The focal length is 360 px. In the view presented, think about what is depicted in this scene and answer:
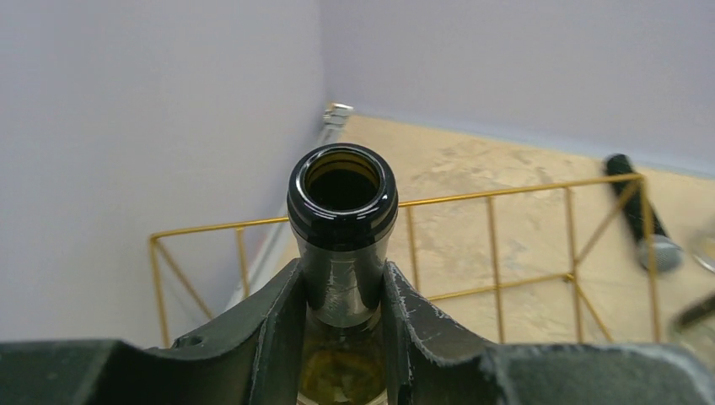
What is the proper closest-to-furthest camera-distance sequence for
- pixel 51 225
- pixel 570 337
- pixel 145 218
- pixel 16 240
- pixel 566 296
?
pixel 16 240, pixel 51 225, pixel 145 218, pixel 570 337, pixel 566 296

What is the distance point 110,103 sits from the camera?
300 millimetres

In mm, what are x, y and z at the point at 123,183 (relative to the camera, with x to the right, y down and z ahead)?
(-220, -20, 330)

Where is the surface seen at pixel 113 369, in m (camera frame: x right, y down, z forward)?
(-0.023, 0.015, 0.033)

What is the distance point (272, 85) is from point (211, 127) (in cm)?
16.0

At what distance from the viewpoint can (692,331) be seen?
46.7 centimetres

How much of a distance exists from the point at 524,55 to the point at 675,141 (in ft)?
1.077

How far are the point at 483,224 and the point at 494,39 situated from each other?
0.320m

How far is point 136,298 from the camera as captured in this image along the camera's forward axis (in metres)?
0.369

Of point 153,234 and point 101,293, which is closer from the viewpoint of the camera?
point 101,293

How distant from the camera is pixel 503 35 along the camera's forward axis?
1.996 feet

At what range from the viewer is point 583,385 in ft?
0.106

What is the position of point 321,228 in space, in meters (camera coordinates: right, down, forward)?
(-0.009, 0.005, 0.082)

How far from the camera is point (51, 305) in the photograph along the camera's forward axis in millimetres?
284

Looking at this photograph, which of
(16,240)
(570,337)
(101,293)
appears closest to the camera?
(16,240)

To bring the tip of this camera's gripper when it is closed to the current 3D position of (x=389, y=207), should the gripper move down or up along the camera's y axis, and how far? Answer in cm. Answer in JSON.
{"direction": "up", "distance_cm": 2.4}

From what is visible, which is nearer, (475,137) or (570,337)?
(570,337)

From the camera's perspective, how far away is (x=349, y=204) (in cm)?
10.7

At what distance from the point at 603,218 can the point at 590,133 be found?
186mm

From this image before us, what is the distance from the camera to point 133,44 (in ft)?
1.016

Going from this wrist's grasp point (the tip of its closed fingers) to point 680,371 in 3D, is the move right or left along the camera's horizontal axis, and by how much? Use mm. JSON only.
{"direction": "right", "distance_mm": 38}

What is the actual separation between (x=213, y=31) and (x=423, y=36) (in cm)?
38.6

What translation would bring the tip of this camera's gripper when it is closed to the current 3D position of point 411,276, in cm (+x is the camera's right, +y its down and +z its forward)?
(7.9, 8.0, 38.7)

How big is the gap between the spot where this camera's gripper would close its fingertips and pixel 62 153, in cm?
25.8

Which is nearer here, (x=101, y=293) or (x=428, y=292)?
(x=101, y=293)

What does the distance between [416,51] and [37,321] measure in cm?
65.0

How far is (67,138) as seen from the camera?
27.1 centimetres
